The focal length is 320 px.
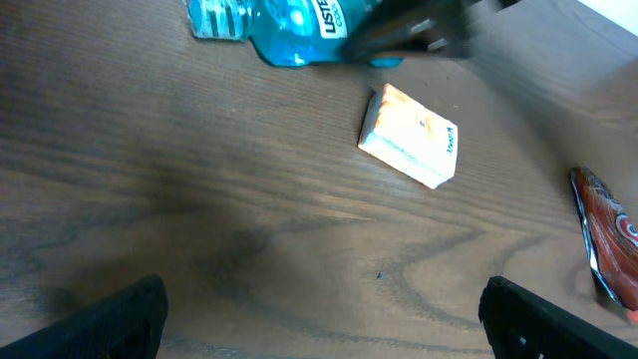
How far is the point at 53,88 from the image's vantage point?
16.4 centimetres

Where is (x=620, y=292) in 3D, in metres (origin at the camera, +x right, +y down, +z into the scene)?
(0.271, 0.102, 0.291)

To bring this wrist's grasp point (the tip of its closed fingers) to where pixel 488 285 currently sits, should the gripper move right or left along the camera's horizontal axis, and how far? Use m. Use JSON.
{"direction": "right", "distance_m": 0.048}

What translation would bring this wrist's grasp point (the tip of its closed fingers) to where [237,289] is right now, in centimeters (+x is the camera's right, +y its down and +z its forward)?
(-4.2, 2.2, 7.0)

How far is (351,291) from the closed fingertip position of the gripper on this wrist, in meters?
0.10

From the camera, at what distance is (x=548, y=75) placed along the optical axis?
1.468 ft

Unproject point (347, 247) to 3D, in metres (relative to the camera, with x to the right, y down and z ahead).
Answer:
(0.016, 0.042, 0.203)

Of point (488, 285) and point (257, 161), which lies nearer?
point (488, 285)

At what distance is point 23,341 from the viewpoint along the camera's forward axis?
6.1cm

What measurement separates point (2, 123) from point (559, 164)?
18.54 inches

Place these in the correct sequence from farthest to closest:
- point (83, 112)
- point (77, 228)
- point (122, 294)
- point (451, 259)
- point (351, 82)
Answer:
point (351, 82) > point (451, 259) > point (83, 112) > point (77, 228) > point (122, 294)

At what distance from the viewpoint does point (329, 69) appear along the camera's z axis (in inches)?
10.18

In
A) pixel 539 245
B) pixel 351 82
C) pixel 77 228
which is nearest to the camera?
pixel 77 228

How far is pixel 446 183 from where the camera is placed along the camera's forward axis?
0.875 ft

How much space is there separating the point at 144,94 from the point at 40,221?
3.26 inches

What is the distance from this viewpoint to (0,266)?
0.426 feet

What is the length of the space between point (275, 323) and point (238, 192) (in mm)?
73

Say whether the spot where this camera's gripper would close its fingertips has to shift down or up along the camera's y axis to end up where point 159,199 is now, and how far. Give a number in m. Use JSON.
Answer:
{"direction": "up", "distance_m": 0.023}

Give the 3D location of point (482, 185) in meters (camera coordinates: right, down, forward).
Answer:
(0.144, 0.005, 0.287)

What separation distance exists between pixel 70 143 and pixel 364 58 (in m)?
0.18

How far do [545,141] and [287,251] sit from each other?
1.136 feet

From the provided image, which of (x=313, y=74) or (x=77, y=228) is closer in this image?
(x=77, y=228)

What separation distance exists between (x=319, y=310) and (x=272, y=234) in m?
0.05

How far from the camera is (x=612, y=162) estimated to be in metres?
0.43

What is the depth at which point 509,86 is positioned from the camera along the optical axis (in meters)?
0.38

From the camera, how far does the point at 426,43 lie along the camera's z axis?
195 millimetres

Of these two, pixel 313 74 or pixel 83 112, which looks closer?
pixel 83 112
